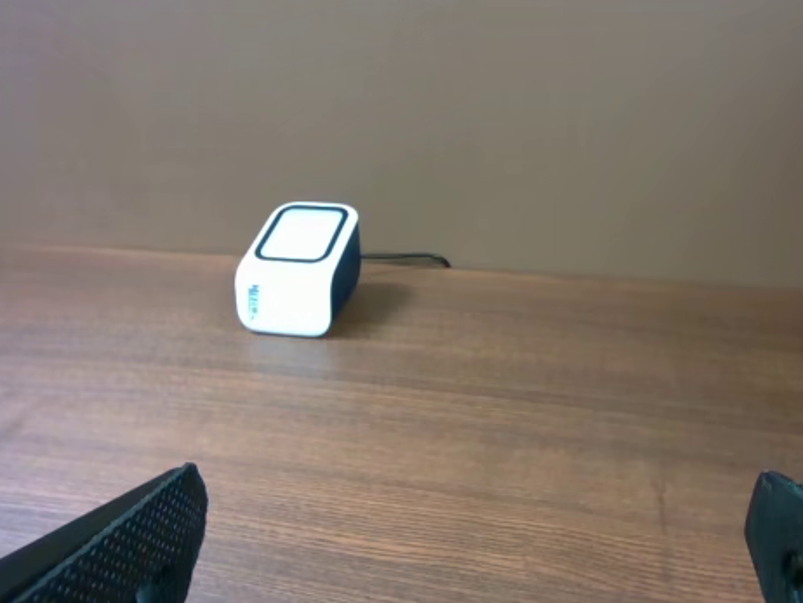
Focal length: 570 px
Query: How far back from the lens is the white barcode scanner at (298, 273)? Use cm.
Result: 48.3 cm.
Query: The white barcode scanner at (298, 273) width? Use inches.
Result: 4.2 in.
